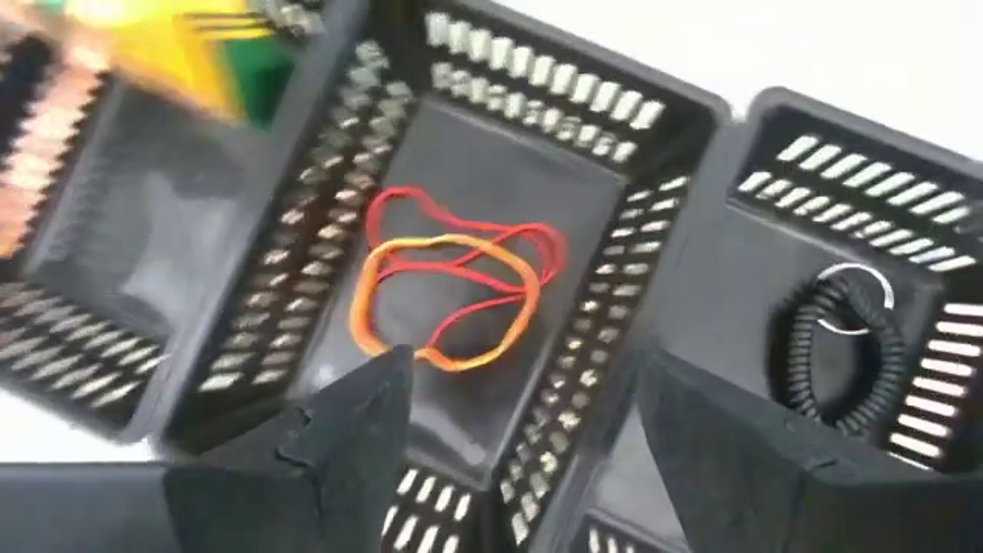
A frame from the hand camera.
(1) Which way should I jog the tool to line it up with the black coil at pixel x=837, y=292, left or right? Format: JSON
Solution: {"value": "right"}
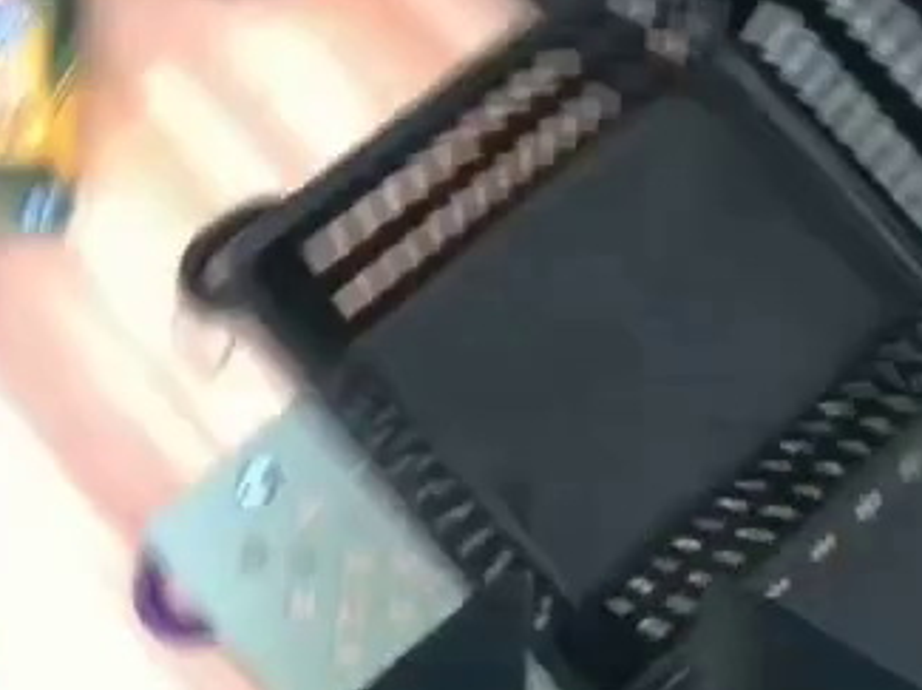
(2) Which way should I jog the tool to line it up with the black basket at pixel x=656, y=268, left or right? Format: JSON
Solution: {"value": "right"}
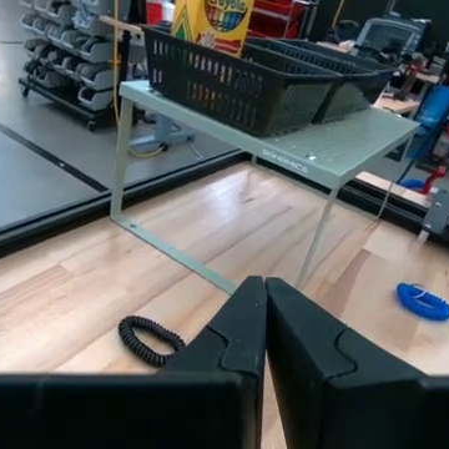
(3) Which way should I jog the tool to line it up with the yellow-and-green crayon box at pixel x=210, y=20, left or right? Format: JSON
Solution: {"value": "left"}
